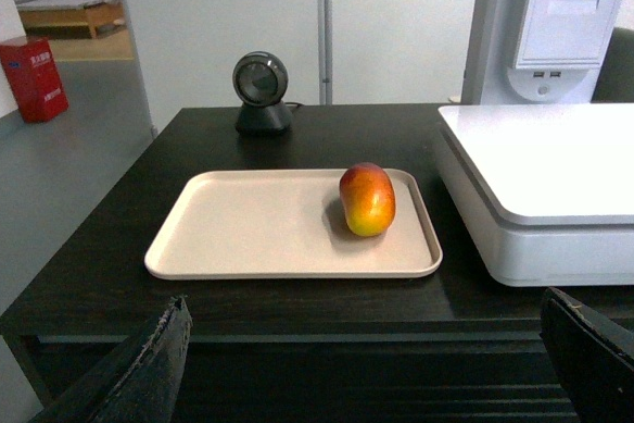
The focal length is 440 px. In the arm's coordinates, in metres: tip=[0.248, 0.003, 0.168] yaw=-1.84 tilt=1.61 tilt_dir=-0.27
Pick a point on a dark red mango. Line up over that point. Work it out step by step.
Dark red mango: at (366, 198)
Going straight down, the gripper lands: below the image
Error right in the image ≈ 0.038 m
Error up in the image ≈ 0.330 m
Image right, in the arm's axes = (cos(yaw), sin(yaw)) = (cos(-1.84), sin(-1.84)) = (-0.266, -0.964)
Image up, in the arm's axes = (-sin(yaw), cos(yaw)) = (0.964, -0.266)
Move = error right * image right + error up * image up = 0.038 * (-0.266, -0.964) + 0.330 * (0.964, -0.266) = (0.308, -0.124) m
New position = tip + move = (0.248, 0.003) + (0.308, -0.124) = (0.556, -0.121) m
Distance to move = sqrt(0.308^2 + (-0.124)^2) = 0.332 m
Lined up already (within 0.02 m)? 0.332 >= 0.02, so no
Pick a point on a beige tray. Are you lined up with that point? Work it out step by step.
Beige tray: at (249, 229)
Going straight down, the gripper lands: below the image
Error right in the image ≈ -0.093 m
Error up in the image ≈ 0.348 m
Image right, in the arm's axes = (cos(yaw), sin(yaw)) = (cos(-1.84), sin(-1.84)) = (-0.266, -0.964)
Image up, in the arm's axes = (-sin(yaw), cos(yaw)) = (0.964, -0.266)
Move = error right * image right + error up * image up = -0.093 * (-0.266, -0.964) + 0.348 * (0.964, -0.266) = (0.360, -0.003) m
New position = tip + move = (0.248, 0.003) + (0.360, -0.003) = (0.608, 0.000) m
Distance to move = sqrt(0.360^2 + (-0.003)^2) = 0.360 m
Lined up (within 0.02 m)? 0.360 >= 0.02, so no
